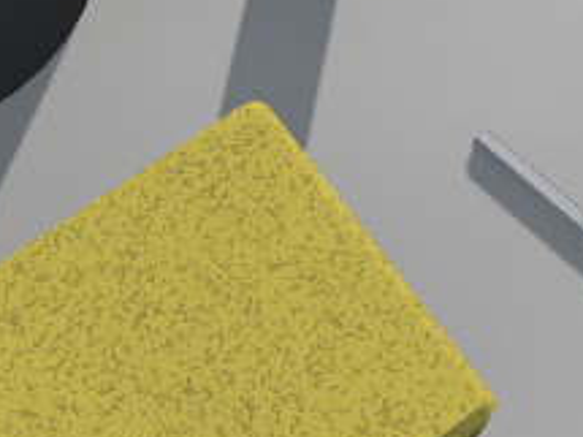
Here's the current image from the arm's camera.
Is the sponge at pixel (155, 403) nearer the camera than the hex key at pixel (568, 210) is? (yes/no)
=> yes
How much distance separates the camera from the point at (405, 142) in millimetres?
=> 221
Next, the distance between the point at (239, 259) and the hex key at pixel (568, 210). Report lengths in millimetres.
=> 62
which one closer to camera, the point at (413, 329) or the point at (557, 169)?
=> point at (413, 329)
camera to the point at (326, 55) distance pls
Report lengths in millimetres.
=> 227
